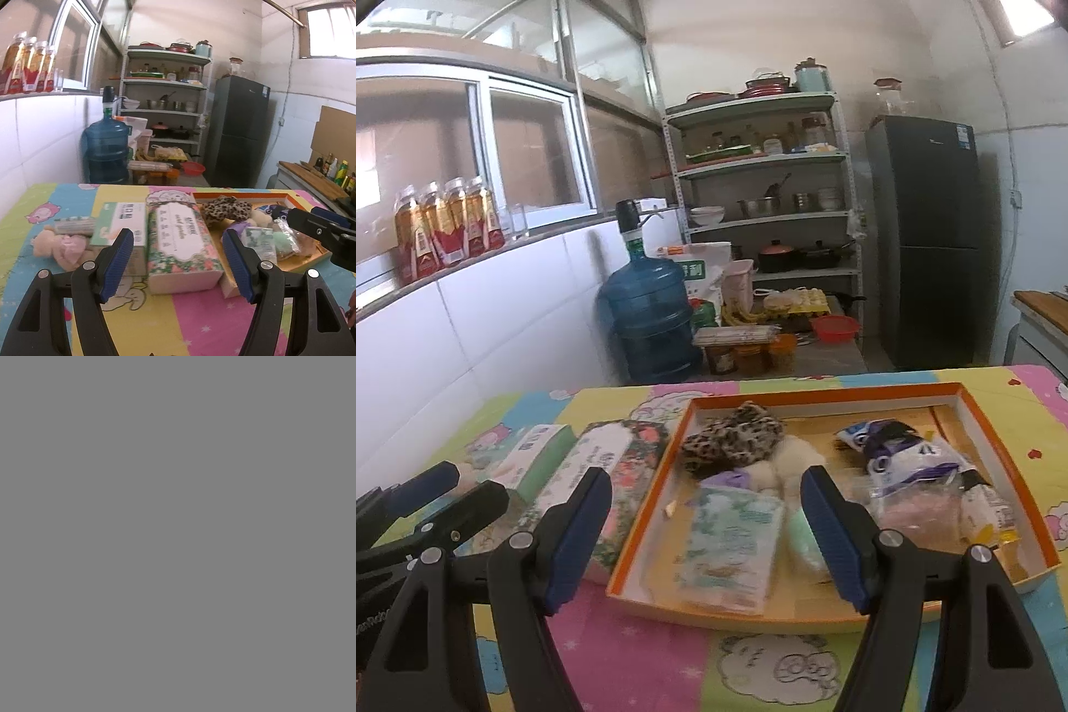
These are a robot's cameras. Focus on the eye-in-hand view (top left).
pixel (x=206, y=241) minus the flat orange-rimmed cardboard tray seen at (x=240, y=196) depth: -7.1 in
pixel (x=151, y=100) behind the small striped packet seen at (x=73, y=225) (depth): 64.1 in
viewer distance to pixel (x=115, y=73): 69.7 in
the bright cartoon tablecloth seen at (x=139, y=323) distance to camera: 5.3 in
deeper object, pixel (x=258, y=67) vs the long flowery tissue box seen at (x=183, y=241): pixel (x=258, y=67)
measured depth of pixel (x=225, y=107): 67.9 in
